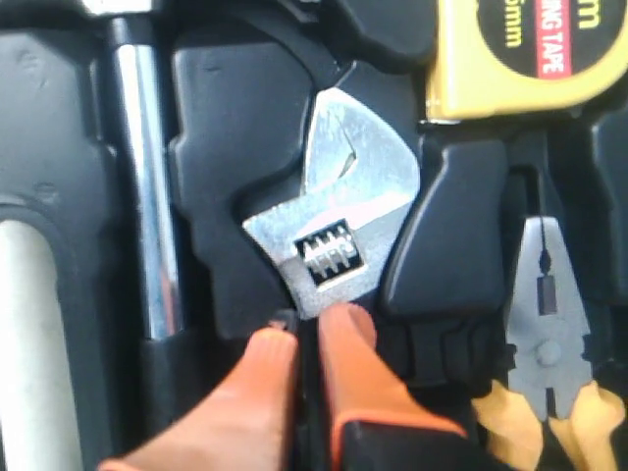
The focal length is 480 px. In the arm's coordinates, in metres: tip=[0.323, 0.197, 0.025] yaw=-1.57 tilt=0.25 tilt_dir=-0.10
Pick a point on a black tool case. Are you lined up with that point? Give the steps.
Black tool case: at (247, 64)
Where the gripper would land: (308, 322)
Gap right in the picture: about -0.017 m
Gap up in the picture: about 0.069 m
Picture right, in the arm's axes = (cos(yaw), sin(yaw)) = (cos(-1.57), sin(-1.57)) = (0.001, -1.000)
Picture up, in the arm's axes = (-sin(yaw), cos(yaw)) = (1.000, 0.001)
Move = gap right * picture right + gap up * picture up = -0.017 * (0.001, -1.000) + 0.069 * (1.000, 0.001) = (0.069, 0.017) m
Goal = tip + move = (0.323, 0.197) + (0.069, 0.017) = (0.392, 0.214) m
Distance to move = sqrt(0.069^2 + 0.017^2) = 0.071 m
Lined up (within 0.02 m)? 0.071 >= 0.02, so no
